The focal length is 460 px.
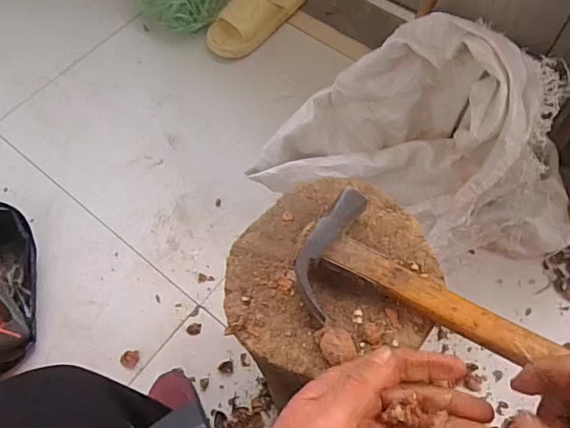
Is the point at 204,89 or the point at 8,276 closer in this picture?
the point at 8,276

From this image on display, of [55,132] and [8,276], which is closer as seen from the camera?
[8,276]

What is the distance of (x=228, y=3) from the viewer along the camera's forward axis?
39.42 inches

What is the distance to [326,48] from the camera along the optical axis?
1029 millimetres

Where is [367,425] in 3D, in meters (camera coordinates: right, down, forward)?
(0.050, 0.126, 0.279)

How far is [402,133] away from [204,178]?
0.410 meters

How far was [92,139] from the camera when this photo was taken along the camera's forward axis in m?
0.965

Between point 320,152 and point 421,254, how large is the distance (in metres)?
0.380

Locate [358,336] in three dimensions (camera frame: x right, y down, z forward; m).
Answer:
(0.051, 0.084, 0.322)

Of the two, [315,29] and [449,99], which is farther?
[315,29]

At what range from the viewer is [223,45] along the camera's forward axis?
39.55 inches

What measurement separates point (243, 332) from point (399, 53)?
0.407 m

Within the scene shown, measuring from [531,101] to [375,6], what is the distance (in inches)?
23.97

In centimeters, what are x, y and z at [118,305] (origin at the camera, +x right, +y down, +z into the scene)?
(-28.1, 15.4, 80.6)

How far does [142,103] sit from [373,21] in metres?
0.546

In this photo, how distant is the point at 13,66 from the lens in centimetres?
105.5

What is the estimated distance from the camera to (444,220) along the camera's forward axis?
698 mm

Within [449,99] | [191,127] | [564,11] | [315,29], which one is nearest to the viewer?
[449,99]

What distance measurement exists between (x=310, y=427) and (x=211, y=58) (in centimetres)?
92.1

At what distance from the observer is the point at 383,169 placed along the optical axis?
2.155 ft

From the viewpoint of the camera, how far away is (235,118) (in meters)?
0.954

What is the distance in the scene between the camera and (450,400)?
282mm

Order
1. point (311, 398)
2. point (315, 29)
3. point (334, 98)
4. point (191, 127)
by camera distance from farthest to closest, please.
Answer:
1. point (315, 29)
2. point (191, 127)
3. point (334, 98)
4. point (311, 398)
